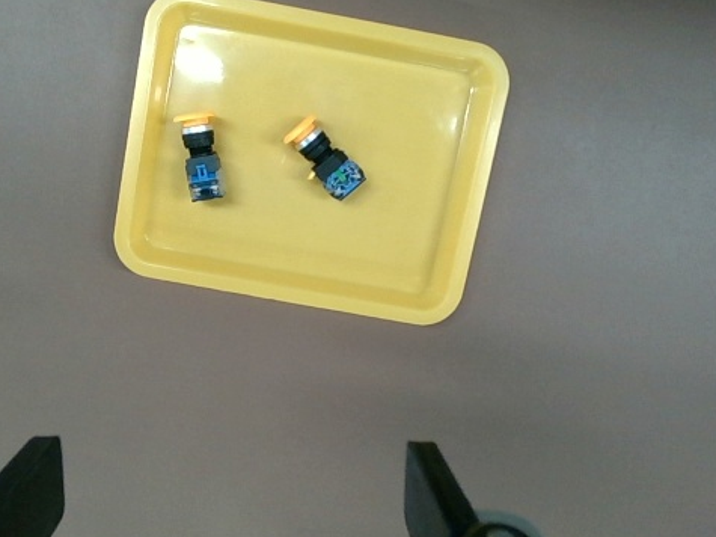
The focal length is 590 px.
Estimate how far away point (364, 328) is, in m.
0.585
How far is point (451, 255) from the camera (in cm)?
55.8
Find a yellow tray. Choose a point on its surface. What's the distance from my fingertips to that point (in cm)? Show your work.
Where the fingertips would meet: pixel (239, 453), depth ≈ 16.4 cm
Yellow tray: pixel (410, 101), depth ≈ 55.6 cm
Ahead = object depth - fingertip depth = 55.6 - 16.4 = 39.2 cm
Right of the fingertips ≈ 13.7 cm
Down from the fingertips ≈ -19.2 cm
Distance = √(ahead² + right² + down²) = √(39.2² + 13.7² + (-19.2)²) = 45.7 cm
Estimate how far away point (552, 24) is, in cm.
54.5
